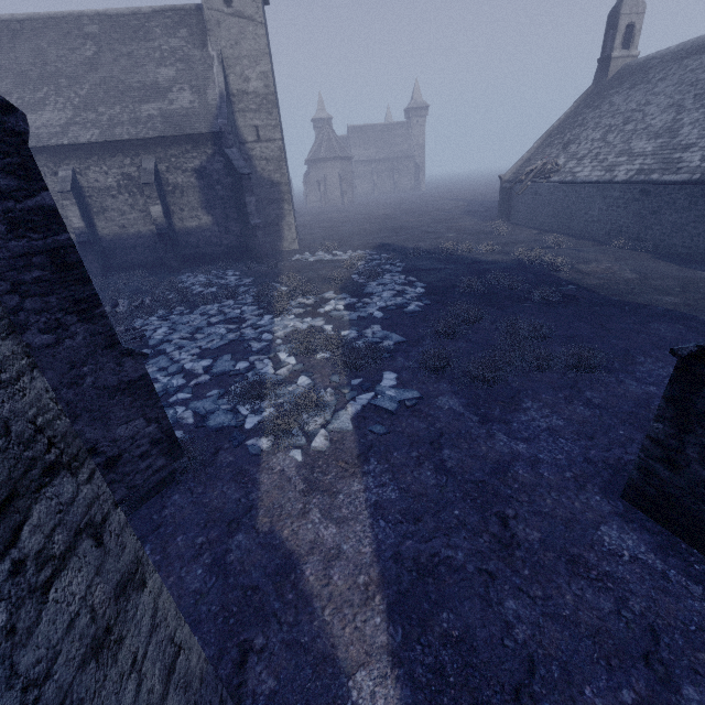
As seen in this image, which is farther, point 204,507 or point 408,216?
point 408,216

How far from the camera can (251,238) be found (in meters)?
20.5

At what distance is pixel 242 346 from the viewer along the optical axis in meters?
10.2

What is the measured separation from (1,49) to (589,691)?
3199cm

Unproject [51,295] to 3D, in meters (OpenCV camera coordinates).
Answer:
(-3.39, -0.64, 3.96)

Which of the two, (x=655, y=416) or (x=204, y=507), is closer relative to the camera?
(x=655, y=416)

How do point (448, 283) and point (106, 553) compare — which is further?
point (448, 283)

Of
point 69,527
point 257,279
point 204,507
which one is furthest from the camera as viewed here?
point 257,279

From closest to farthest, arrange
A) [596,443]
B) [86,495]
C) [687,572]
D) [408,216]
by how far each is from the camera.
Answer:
[86,495]
[687,572]
[596,443]
[408,216]

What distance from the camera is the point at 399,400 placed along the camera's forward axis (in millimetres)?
7082

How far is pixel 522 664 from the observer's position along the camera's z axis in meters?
3.25

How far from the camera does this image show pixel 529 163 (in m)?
25.1

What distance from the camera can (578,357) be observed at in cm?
764

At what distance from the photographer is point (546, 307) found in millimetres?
10922

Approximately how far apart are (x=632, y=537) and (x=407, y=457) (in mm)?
2942

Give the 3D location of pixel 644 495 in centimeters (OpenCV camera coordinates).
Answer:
(366, 179, 441)

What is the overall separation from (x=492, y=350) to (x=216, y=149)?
1889 centimetres

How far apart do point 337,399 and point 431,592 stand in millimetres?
4075

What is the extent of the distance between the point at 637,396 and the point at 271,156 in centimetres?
2245

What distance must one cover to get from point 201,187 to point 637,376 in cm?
2163

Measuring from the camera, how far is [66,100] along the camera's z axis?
18.6 m

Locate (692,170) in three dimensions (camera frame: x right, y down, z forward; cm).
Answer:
(1342, -720, 1392)

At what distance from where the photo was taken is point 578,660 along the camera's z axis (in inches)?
128
